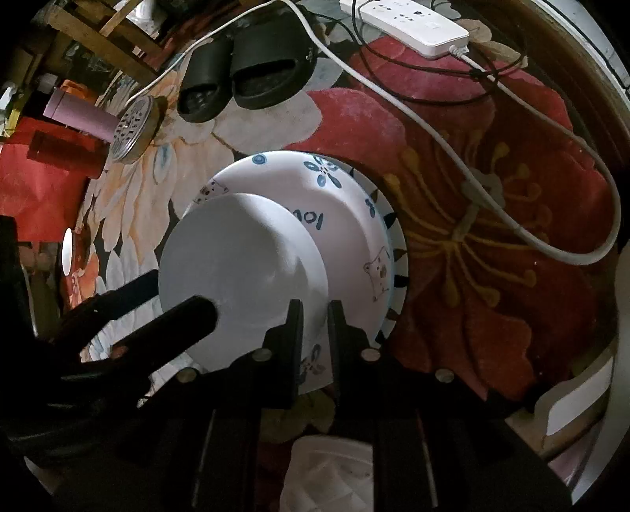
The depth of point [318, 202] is seven inches.
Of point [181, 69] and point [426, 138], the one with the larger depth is point [181, 69].
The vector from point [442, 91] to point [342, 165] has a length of six inches.
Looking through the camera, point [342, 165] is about seven inches away.
